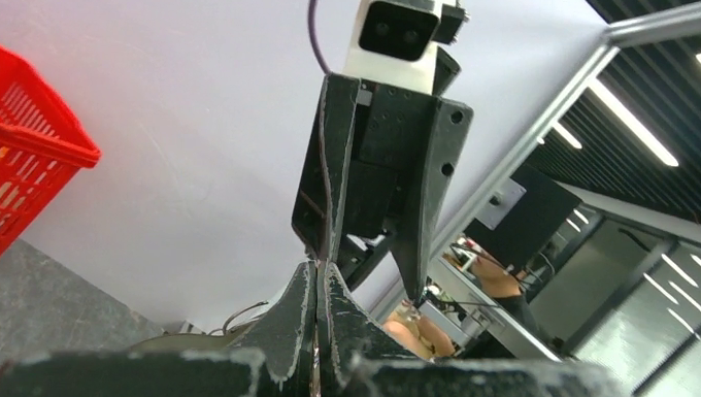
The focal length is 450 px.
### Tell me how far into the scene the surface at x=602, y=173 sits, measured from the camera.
497.9 cm

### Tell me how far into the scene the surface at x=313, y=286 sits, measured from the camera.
12.0 cm

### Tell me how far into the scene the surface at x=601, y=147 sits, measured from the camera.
452.2 cm

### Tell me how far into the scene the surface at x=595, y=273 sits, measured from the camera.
504.6 cm

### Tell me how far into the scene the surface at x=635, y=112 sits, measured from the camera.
365.6 cm

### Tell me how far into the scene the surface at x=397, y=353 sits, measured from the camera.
7.5 cm

